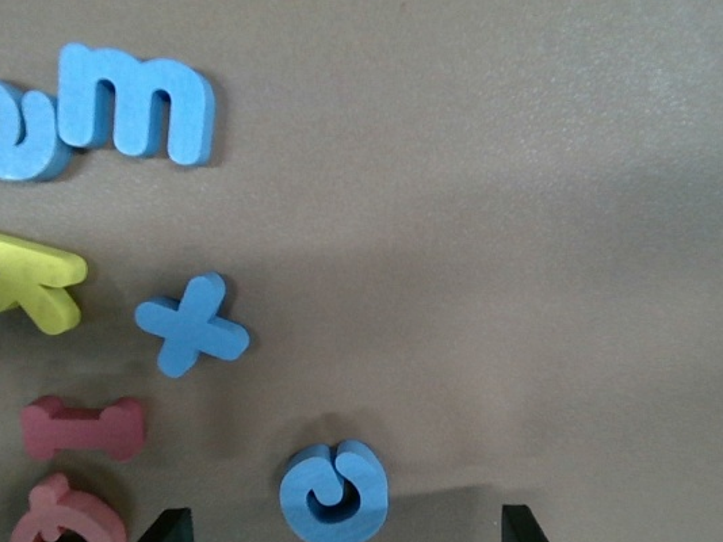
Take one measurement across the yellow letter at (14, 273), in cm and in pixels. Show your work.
Real size ≈ 2.1 cm
Endpoints: (3, 311), (24, 240)
Size in pixels = sqrt((24 - 3)^2 + (311 - 240)^2) = 74 px
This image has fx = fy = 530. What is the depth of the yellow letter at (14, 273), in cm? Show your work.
Distance from the camera = focal length * real size / size in pixels = 530 * 2.1 / 74 = 15.0 cm
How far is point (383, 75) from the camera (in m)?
0.13
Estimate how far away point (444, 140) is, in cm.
13.6
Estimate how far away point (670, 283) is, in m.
0.14
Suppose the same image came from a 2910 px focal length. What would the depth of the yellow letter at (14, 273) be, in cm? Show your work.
Distance from the camera = focal length * real size / size in pixels = 2910 * 2.1 / 74 = 82.6 cm
